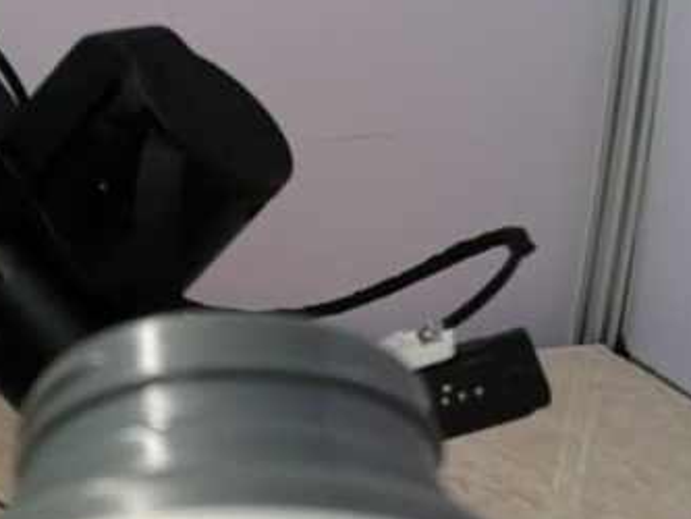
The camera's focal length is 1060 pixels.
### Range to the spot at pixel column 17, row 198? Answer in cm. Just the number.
31

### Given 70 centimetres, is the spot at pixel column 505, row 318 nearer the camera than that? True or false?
False.

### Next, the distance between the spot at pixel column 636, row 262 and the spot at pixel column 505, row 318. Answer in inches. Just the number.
5

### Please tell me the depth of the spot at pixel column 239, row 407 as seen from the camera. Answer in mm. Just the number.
77

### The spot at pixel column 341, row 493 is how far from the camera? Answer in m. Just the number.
0.07

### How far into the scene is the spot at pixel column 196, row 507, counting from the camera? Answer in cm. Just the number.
7

